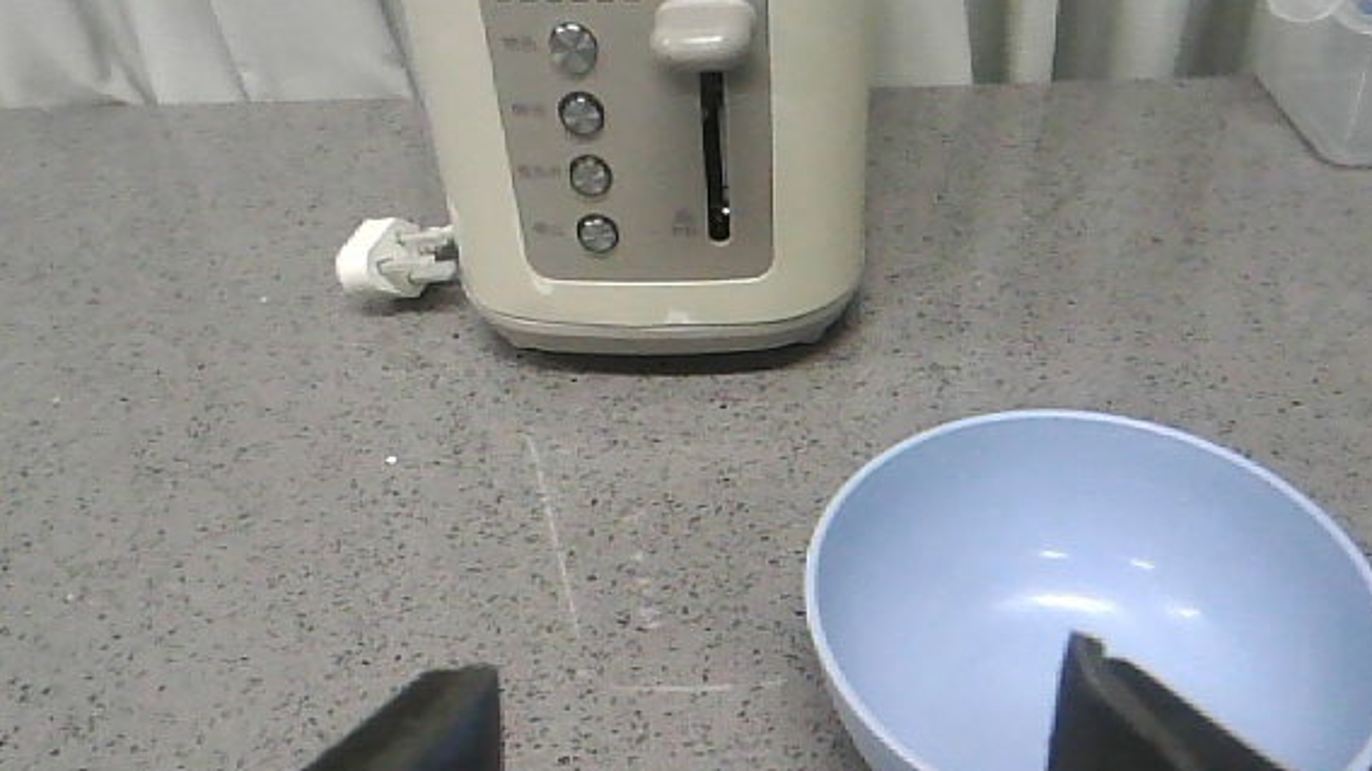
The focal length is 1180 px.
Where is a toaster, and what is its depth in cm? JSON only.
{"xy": [648, 105], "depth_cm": 35.9}
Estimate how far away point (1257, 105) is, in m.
0.595
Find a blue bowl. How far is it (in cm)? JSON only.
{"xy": [996, 535], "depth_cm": 33.3}
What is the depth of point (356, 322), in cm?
46.6
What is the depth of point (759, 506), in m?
0.382
